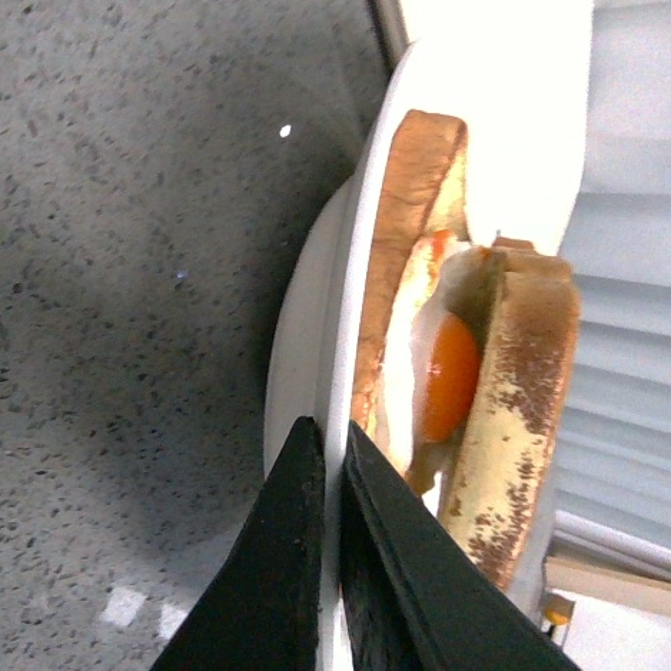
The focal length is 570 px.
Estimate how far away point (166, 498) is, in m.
0.159
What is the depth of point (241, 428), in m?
0.179
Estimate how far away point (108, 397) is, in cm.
13.5
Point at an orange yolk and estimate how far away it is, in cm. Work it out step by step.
Pixel: (454, 366)
Opposite edges: (427, 374), (476, 384)
Size in pixels = √((476 − 427)² + (384 − 374)²) = 50 px
Actual size ≈ 1.3 cm
Depth = focal length × actual size / size in pixels = 570 × 1.3 / 50 = 14.8 cm
